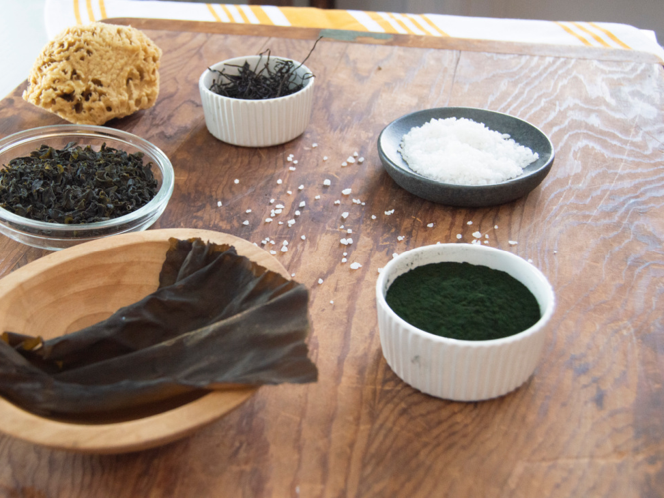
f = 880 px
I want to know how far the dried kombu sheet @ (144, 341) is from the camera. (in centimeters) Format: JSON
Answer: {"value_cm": 41.0}
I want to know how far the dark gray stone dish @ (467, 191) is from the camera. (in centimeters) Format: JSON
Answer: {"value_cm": 51.7}
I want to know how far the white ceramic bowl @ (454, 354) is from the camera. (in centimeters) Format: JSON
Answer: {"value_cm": 38.7}
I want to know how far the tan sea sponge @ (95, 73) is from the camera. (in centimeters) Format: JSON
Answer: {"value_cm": 61.6}
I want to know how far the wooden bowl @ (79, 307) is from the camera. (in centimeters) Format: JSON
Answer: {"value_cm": 44.1}
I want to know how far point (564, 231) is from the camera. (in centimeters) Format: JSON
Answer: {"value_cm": 50.9}
